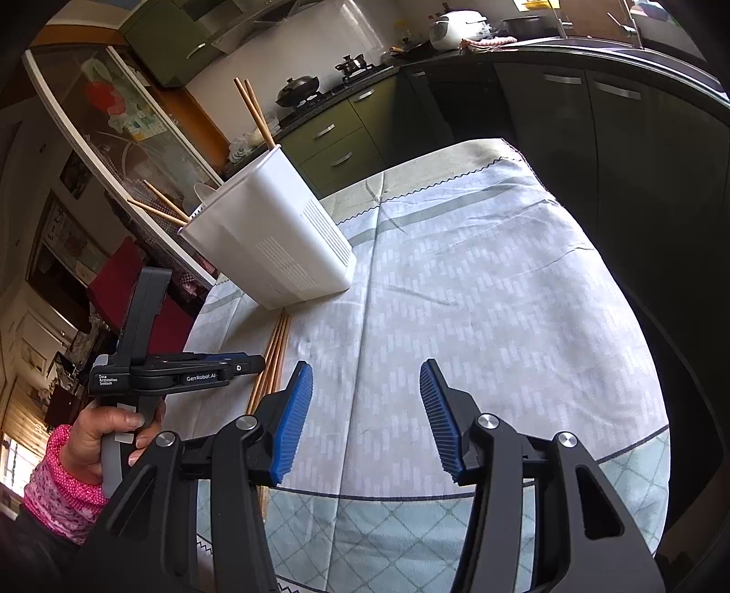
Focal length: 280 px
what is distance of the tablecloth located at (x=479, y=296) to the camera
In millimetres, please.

It's roughly 212 millimetres from the lens.

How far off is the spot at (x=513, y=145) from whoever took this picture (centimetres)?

Roughly 88.1 centimetres.

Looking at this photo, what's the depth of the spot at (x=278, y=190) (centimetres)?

Close to 21.4 centimetres.

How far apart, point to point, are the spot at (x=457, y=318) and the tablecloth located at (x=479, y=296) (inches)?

Roughly 1.0 inches.

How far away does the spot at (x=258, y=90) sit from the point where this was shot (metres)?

Roughly 1.563 metres.

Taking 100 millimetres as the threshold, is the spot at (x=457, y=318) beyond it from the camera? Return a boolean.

true

